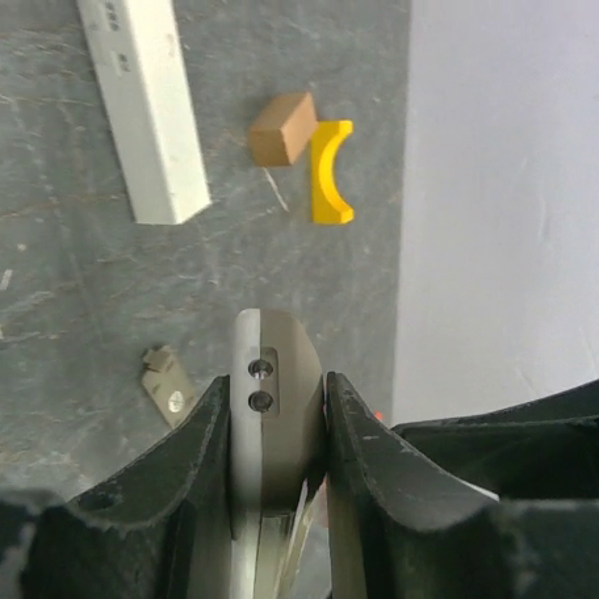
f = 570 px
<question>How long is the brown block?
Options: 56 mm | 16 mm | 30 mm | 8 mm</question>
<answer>56 mm</answer>
